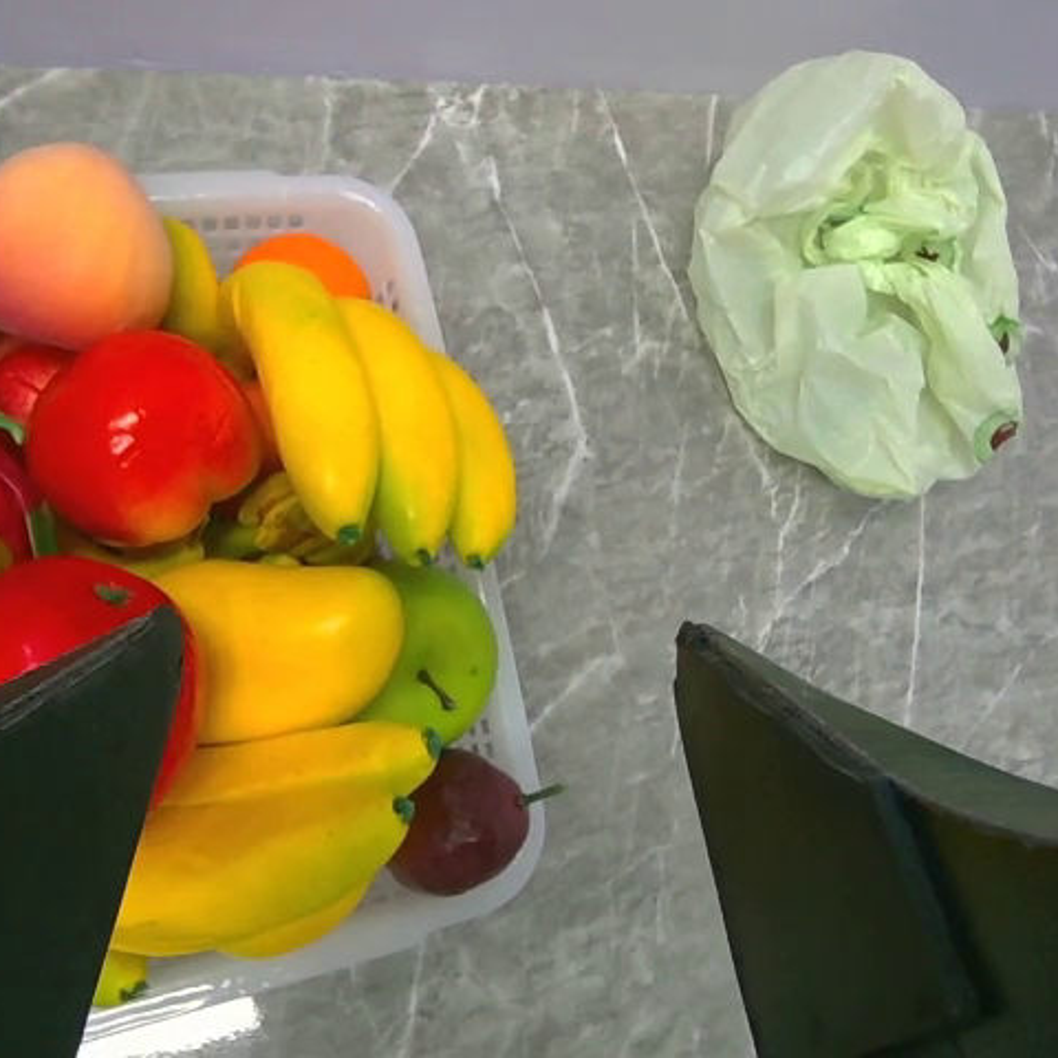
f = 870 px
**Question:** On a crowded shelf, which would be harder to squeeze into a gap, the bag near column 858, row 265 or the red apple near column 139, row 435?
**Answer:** The bag

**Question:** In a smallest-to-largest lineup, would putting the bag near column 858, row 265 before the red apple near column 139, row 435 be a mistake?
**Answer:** Yes

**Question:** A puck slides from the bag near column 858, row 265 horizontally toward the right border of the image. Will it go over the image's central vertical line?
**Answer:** No

